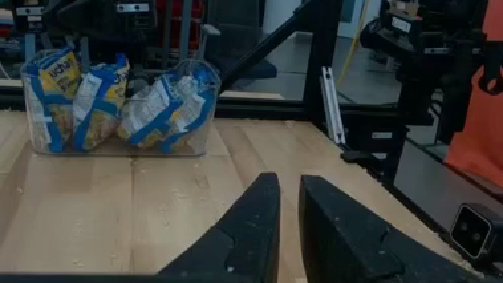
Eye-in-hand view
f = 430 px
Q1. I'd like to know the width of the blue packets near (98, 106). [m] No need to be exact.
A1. 0.06 m

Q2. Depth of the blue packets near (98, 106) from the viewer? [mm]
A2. 542 mm

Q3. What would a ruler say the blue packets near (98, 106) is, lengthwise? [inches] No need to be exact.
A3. 5 in

